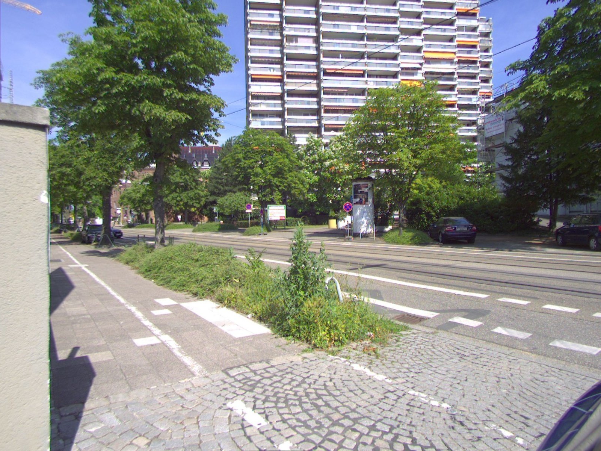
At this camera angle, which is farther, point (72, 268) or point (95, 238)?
point (95, 238)

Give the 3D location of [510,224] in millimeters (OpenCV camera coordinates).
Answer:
(13061, -65, 23878)

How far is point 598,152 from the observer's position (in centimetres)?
2100

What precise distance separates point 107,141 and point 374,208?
69.4 ft

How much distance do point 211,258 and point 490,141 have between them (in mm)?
35156

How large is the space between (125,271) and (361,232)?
1875 cm

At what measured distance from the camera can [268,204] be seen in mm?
49301

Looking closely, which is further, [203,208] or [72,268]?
[203,208]

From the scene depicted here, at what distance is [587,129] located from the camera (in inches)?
700

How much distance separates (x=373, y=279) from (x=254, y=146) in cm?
2992

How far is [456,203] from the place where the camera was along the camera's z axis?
2685 centimetres

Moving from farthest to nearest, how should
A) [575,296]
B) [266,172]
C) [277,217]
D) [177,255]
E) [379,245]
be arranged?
[277,217] → [266,172] → [379,245] → [177,255] → [575,296]

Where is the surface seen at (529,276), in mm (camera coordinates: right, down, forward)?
(5429, 1172, 9150)

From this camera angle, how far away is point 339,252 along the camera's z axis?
628 inches

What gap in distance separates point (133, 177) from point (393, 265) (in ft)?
54.3

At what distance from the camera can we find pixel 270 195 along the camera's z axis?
36.8m

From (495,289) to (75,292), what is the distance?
28.3 ft

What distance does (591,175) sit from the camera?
18988mm

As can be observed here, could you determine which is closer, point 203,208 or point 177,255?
point 177,255

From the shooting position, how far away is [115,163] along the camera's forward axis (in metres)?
20.5

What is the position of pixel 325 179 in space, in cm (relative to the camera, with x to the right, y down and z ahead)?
(312, -560, 4714)

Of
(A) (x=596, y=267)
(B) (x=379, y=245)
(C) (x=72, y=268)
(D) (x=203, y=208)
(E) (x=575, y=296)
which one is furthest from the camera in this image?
(D) (x=203, y=208)

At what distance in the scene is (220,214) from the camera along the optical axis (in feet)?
210
